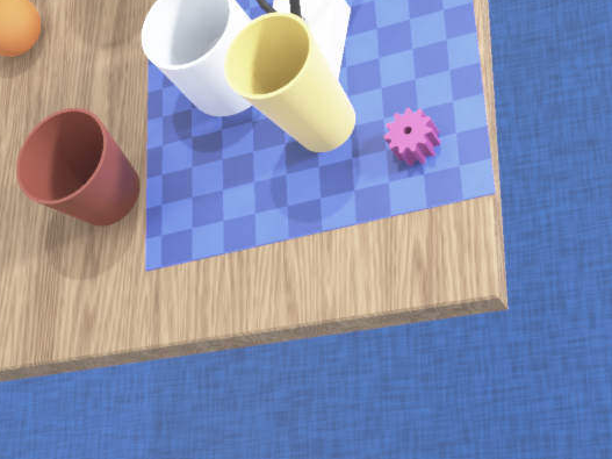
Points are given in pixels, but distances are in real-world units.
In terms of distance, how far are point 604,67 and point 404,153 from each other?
1068 millimetres

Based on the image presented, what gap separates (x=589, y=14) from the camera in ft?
6.678

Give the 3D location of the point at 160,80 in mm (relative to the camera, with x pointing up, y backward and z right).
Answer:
(133, -1161, -129)

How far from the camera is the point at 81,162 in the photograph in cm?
113.4

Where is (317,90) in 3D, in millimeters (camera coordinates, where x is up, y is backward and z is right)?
(105, -983, 9)

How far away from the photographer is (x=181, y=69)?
1046 millimetres

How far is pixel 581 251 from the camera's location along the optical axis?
1886 millimetres

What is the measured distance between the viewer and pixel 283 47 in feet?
3.346

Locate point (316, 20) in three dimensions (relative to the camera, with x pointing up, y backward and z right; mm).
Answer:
(172, -1073, 9)

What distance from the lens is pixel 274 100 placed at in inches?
38.01

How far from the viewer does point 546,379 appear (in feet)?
6.008

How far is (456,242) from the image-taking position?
981 millimetres

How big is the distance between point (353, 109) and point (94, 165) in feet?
0.793

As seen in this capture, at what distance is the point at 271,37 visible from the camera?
1.009 m
